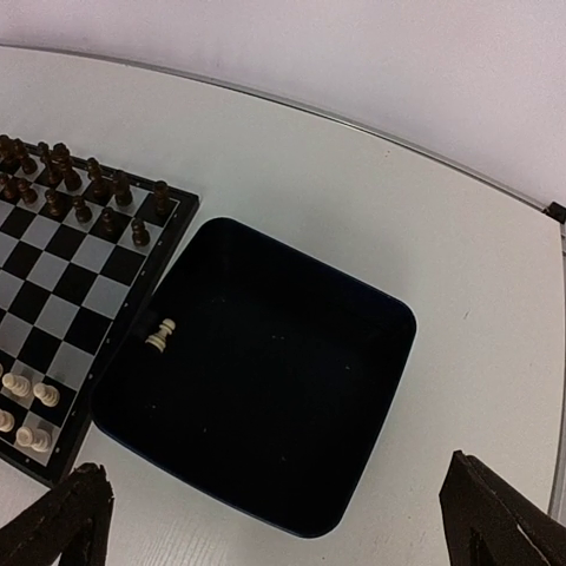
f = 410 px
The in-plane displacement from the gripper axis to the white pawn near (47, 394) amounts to 16.4 centimetres left and 9.5 centimetres down.
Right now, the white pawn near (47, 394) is 23.0 centimetres from the gripper tips.
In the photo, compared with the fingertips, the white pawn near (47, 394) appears higher.
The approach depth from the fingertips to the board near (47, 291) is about 21.4 centimetres.
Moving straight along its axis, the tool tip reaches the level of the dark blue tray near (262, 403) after 17.3 centimetres.
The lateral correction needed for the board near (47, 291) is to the left.
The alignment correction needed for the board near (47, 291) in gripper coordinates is 19.4 centimetres left and 5.5 centimetres down.
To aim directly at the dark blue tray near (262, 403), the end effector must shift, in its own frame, down.
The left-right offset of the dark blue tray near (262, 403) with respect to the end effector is 1.0 centimetres left.
